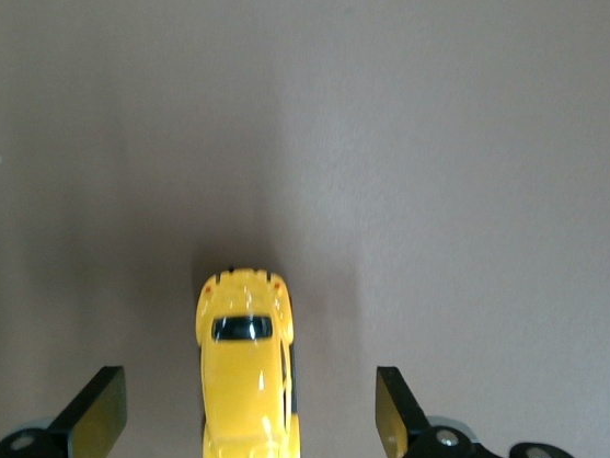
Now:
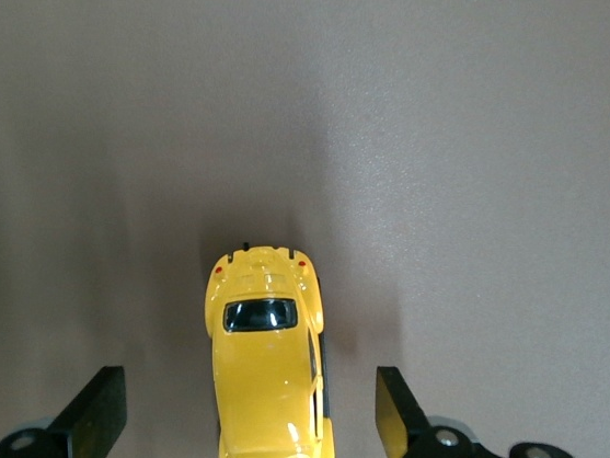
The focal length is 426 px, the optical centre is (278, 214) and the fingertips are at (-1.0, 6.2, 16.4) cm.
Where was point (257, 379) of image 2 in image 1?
[238, 381]
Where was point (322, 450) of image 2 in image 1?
[289, 440]
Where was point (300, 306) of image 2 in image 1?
[275, 321]
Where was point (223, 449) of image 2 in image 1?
[207, 438]
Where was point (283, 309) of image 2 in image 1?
[260, 324]
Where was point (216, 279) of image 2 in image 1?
[205, 298]
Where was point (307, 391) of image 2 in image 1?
[278, 391]
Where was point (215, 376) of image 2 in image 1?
[202, 378]
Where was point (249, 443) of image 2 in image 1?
[229, 433]
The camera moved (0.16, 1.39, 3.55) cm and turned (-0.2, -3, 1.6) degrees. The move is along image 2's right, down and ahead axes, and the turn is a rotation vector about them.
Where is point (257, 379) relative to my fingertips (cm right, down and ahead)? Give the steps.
Same point in image 1: (238, 381)
Lens distortion: small
Corrected for the turn = (238, 381) rotated by (0.2, 3, -1.6) degrees = (265, 379)
Parallax in x = 265 − 257 = 8 px, too small to triangulate
Depth ≈ 15.2 cm
Right of the camera = (x − centre x) × depth / focal length = (257 − 278) × 15.2 / 426 = -0.7 cm
Down from the camera = (y − centre y) × depth / focal length = (379 − 214) × 15.2 / 426 = 5.9 cm
Offset = (right, down, depth) − fingertips = (-0.7, 5.9, 15.2) − (-1.0, 6.2, 16.4) = (0.3, -0.3, -1.2) cm
Between the fingers? yes
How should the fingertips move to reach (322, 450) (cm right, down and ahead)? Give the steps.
Same point in image 1: (289, 440)
Lens distortion: small
Corrected for the turn = (289, 440) rotated by (0.2, 3, -1.6) degrees = (318, 438)
Parallax in y = 438 − 450 = -12 px
Pixels from centre = 438 − 214 = 224 px
Depth = (focal length × move down − pixels from centre × move ahead) / parallax = (426 × 1.39 − 224 × 3.55) / (-12) = (592.14 − 795.2) / (-12) = -203.06 / (-12) = 16.9 cm
Right of the camera = (x − centre x) × depth / focal length = (322 − 278) × 16.9 / 426 = 1.7 cm
Down from the camera = (y − centre y) × depth / focal length = (450 − 214) × 16.9 / 426 = 9.4 cm
Offset = (right, down, depth) − fingertips = (1.7, 9.4, 16.9) − (-1.0, 6.2, 16.4) = (2.7, 3.2, 0.5) cm
Between the fingers? no
